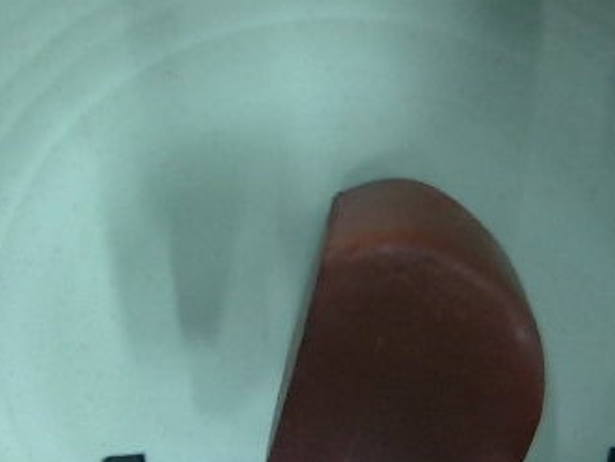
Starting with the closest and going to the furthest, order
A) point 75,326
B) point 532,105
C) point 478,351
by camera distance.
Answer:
point 478,351 < point 532,105 < point 75,326

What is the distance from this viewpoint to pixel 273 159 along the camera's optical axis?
0.531 feet

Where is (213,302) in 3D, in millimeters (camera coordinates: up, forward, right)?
(-14, 175, -19)

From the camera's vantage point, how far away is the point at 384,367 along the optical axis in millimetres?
135

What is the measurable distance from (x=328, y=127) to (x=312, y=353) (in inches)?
1.72

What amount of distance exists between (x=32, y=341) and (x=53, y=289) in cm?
1.3

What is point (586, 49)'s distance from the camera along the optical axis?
14.6 cm

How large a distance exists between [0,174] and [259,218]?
49 millimetres

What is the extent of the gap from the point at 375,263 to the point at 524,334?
0.084 feet

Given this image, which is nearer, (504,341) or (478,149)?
(504,341)

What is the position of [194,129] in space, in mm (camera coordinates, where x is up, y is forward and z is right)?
(19, 160, -21)

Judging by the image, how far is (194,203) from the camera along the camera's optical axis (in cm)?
16.6

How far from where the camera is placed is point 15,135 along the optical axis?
6.20 inches

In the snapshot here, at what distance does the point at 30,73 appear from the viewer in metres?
0.150

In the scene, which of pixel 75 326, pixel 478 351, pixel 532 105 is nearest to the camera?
pixel 478 351

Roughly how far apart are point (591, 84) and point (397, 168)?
3.7 centimetres

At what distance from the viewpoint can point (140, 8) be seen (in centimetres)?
14.5

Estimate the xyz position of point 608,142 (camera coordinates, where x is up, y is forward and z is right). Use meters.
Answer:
(0.016, 0.155, 0.054)

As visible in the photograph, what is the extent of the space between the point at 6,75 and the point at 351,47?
0.060 metres

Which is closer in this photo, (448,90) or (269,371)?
(448,90)

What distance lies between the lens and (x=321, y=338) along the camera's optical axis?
137 mm

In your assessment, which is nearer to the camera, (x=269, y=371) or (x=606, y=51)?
(x=606, y=51)

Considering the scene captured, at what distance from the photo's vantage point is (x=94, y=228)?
0.169 metres
